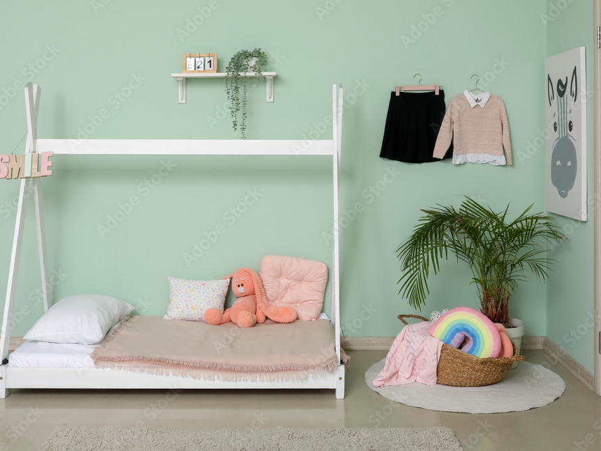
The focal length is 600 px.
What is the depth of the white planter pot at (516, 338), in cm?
339.6
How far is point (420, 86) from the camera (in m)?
3.61
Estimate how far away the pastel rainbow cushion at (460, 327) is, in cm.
307.8
